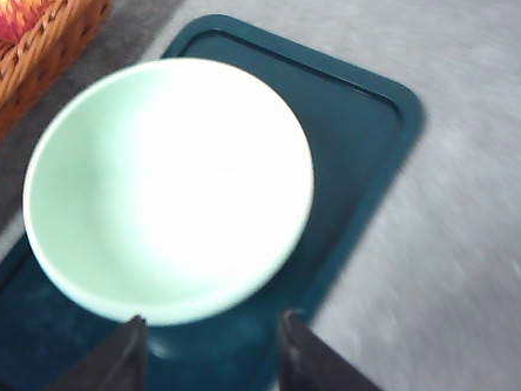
The photo shows the dark tray seen at (20, 334), relative to the bowl seen at (169, 181), on the left.
The dark tray seen at (20, 334) is the target; the vertical direction the bowl seen at (169, 181) needs to travel in the image is down.
